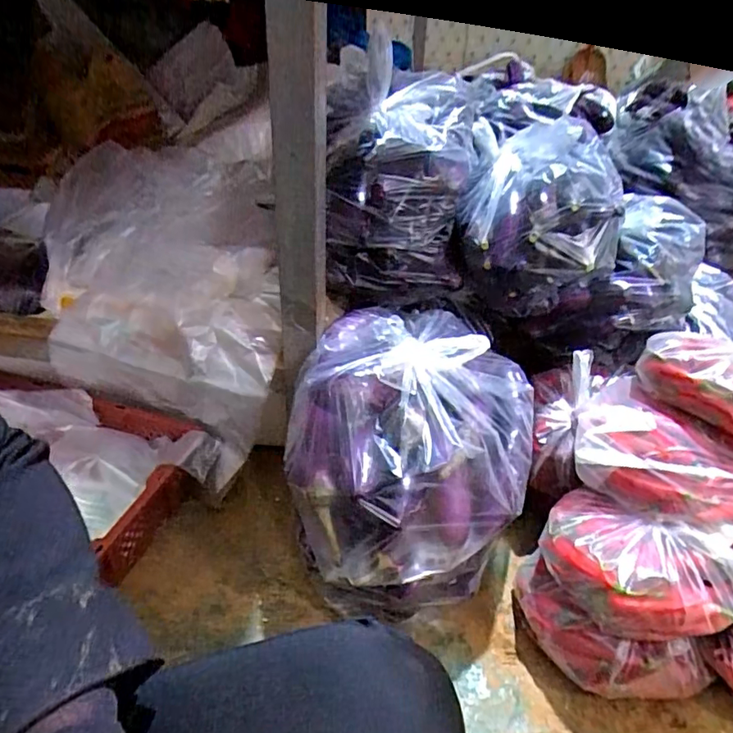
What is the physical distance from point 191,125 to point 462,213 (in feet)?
2.593

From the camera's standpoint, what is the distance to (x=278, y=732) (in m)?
0.305

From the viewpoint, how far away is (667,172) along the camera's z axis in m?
1.120

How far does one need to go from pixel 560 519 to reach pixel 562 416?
6.61 inches

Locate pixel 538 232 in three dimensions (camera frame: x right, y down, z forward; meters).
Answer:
(0.243, -0.190, 0.749)

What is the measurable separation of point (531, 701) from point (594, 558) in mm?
200

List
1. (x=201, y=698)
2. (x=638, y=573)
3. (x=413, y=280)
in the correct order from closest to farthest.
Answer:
1. (x=201, y=698)
2. (x=638, y=573)
3. (x=413, y=280)

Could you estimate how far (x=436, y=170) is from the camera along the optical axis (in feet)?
2.451

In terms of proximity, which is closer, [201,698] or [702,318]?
[201,698]

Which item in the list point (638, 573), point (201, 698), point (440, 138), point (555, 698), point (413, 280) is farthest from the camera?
point (413, 280)

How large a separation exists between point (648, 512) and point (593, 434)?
0.358ft

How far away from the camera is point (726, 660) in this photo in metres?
0.618

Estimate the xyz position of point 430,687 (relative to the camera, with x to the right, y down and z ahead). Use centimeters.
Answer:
(3.6, 18.1, 29.8)

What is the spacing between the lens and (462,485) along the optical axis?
584mm

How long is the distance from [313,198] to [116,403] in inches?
17.49

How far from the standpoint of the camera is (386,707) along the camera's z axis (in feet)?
0.984

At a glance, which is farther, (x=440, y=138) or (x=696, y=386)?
(x=440, y=138)

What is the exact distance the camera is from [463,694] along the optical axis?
64.9 centimetres

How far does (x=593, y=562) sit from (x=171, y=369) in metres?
0.600

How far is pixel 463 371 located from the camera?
0.677 meters

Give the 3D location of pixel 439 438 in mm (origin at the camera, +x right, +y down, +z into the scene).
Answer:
(81, 80, 593)

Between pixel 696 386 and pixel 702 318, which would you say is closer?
pixel 696 386

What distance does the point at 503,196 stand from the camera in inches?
31.40
